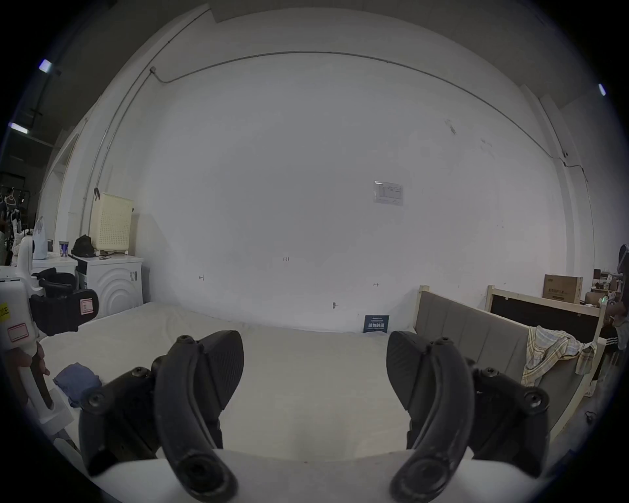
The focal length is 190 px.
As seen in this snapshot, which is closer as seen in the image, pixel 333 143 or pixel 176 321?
pixel 176 321

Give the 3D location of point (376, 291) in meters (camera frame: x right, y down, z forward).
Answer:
(0.421, 0.272, 1.200)

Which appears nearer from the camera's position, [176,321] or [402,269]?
[176,321]

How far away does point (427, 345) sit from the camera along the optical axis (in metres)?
0.074

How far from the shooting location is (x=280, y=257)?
121.3 cm

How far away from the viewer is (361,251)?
47.56 inches

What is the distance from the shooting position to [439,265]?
1.197m

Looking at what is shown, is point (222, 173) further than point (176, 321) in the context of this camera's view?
Yes

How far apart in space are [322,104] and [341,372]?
1.803 m

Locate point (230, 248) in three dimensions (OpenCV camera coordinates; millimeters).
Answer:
(-588, -22, 1220)

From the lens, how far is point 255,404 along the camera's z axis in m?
0.449

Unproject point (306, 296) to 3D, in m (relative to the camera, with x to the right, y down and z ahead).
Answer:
(-0.051, 0.295, 1.204)

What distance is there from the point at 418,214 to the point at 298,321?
1.134 m

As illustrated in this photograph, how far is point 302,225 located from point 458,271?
4.153 feet

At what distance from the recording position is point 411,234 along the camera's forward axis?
1205 mm

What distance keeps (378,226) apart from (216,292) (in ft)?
4.063

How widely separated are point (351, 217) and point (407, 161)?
25.97 inches

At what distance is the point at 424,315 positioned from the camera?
3.286 ft

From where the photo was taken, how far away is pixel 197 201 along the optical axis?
1.230m

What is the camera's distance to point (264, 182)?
48.15 inches

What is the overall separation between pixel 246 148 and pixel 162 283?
1.308 m
